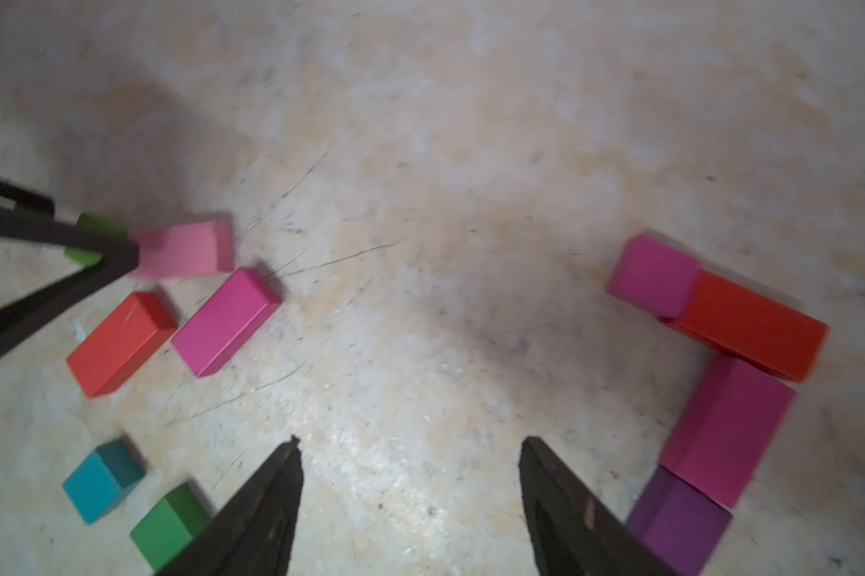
Operator: sideways move needed to align with the magenta block at (241,305) (centimeters)? Format: JSON Positive means right.
Robot: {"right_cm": -9.8}
Operator: Self-check: in my camera frame, up or down to aim at the purple rectangular block at (677,521)? Format: JSON
Robot: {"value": "down"}
Operator: What distance along the pointing axis separates the jaws from the magenta block at (241,305) (centimeters)? Format: JSON
Robot: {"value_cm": 10.2}
Operator: Which gripper-frame move puts the fingers right at the teal square block at (104,478) (centimeters)? Format: JSON Use signs: + is right and up and forward.
Robot: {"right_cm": -18.1, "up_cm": -9.5, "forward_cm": 6.0}
Operator: Is the purple rectangular block at (677,521) located on the left relative to the gripper in this image? Format: JSON
Robot: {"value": false}
Operator: Robot, how far forward along the gripper's pointing direction is the purple rectangular block at (677,521) from your fingertips (centimeters)? Format: JSON
Robot: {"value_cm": 2.8}
